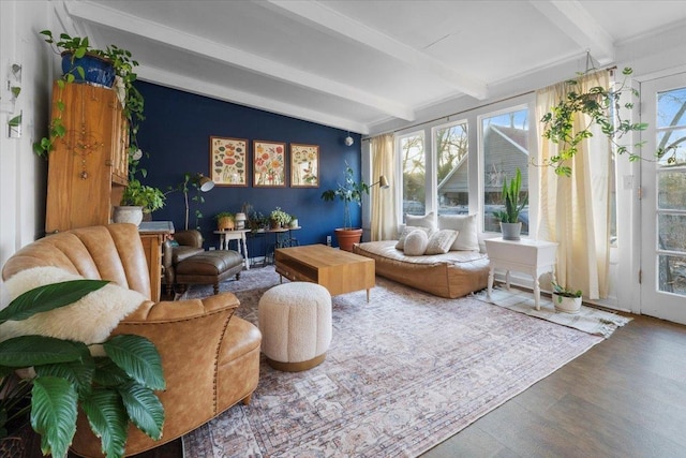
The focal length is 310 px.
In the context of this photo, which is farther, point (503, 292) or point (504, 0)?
point (503, 292)

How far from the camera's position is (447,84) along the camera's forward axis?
12.0 ft

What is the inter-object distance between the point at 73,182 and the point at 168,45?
81.5 inches

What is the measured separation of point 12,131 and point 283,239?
4.00 metres

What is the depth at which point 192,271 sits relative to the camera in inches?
131

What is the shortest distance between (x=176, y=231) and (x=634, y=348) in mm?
5130

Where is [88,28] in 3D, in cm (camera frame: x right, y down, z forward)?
(-260, -204, 314)

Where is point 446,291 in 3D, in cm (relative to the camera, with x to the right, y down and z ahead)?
(110, 66, 327)

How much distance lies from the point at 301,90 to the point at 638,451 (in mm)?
4782

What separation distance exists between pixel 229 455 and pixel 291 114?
497cm

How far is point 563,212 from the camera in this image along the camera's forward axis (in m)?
3.19

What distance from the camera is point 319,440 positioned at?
54.4 inches

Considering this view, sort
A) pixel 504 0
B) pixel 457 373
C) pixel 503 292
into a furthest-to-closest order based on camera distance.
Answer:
pixel 503 292 → pixel 504 0 → pixel 457 373

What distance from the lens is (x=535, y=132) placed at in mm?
3518

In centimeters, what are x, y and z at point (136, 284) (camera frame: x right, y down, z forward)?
(-125, 34, 187)

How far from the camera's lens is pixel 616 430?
4.70ft

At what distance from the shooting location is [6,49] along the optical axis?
1580mm

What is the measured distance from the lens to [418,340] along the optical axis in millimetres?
2348

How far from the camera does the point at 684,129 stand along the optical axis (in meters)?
2.56

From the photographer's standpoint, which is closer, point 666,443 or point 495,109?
point 666,443

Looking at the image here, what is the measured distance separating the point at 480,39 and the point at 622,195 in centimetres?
199

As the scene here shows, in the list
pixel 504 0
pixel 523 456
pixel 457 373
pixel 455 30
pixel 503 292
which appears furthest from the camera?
pixel 503 292

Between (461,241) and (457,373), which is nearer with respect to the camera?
(457,373)
